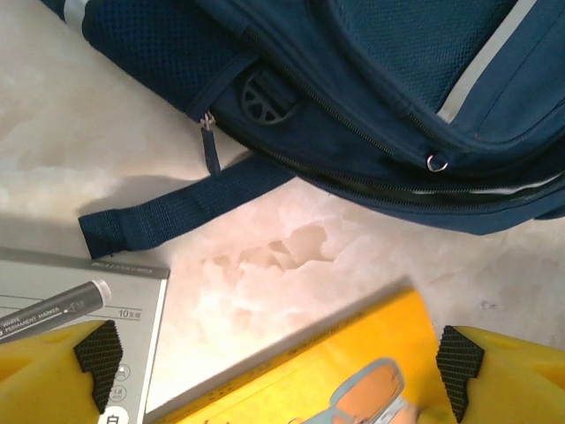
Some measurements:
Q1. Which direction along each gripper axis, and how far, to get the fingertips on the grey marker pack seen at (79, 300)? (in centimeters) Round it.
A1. Left by 10 cm; down by 4 cm; forward by 6 cm.

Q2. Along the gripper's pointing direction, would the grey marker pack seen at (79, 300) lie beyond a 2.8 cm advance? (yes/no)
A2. Yes.

